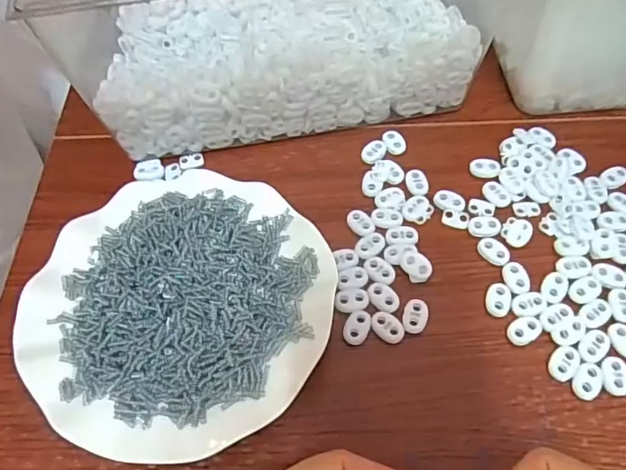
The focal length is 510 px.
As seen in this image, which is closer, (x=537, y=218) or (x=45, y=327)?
(x=45, y=327)

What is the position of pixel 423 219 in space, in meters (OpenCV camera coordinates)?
(0.079, -0.011, 0.362)

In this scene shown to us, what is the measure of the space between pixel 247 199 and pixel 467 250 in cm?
15.6

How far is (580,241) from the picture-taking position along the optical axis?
0.34 metres

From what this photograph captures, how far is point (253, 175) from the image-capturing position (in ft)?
1.32

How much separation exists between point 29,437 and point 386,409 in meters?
0.21

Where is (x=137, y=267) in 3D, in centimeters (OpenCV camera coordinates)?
(-11.3, 2.1, 33.1)

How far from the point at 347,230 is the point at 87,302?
0.17m

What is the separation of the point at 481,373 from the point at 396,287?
0.07 metres

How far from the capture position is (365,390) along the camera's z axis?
309 mm

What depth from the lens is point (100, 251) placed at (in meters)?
0.34

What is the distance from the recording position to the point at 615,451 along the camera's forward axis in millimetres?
282

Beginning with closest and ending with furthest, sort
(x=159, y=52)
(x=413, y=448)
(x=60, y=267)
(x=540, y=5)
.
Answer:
(x=413, y=448) → (x=60, y=267) → (x=540, y=5) → (x=159, y=52)

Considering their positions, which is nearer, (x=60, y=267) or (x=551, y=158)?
(x=60, y=267)

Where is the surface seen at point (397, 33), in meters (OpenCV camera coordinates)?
(0.069, -0.163, 0.410)

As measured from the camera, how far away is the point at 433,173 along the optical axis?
0.39 m

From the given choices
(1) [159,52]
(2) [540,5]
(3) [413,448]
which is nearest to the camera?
(3) [413,448]

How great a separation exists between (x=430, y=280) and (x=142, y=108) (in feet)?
0.76

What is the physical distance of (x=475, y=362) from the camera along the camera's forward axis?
0.31 metres

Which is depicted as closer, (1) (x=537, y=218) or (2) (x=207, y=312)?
(2) (x=207, y=312)

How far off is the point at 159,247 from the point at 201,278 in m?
0.04

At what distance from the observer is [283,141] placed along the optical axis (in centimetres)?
41.2

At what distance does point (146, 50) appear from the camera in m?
0.44
